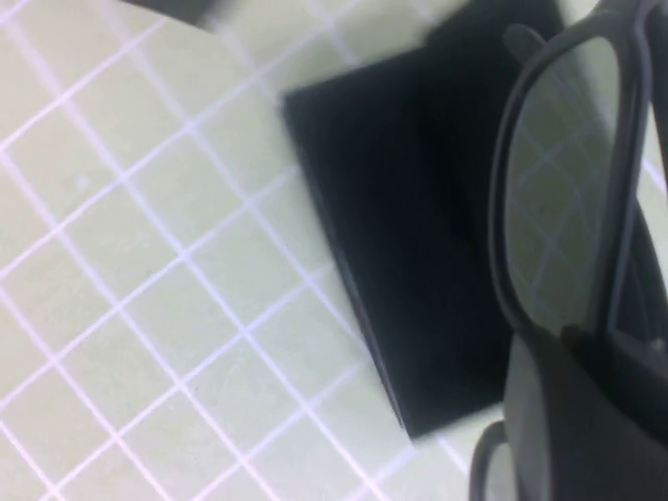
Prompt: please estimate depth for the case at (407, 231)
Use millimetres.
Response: 282 mm

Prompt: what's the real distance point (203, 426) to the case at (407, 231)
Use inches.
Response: 5.3 in

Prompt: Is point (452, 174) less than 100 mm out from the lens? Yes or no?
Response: No

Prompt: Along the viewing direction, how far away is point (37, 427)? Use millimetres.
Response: 305 mm

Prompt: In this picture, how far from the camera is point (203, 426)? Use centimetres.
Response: 30.3 cm

